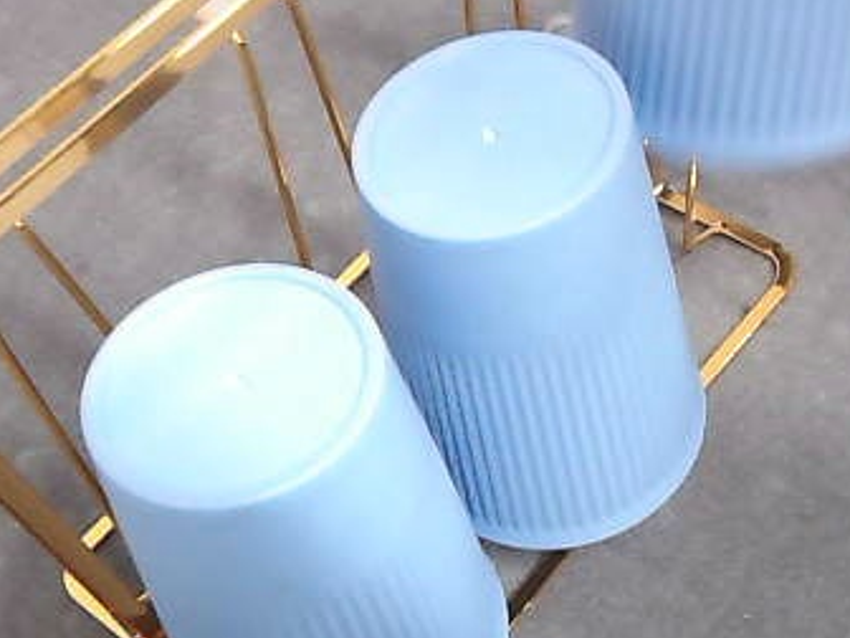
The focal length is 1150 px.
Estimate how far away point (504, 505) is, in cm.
27.4
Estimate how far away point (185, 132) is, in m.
0.46
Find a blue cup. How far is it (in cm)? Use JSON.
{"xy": [519, 254], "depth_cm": 22.0}
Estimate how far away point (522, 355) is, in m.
0.24
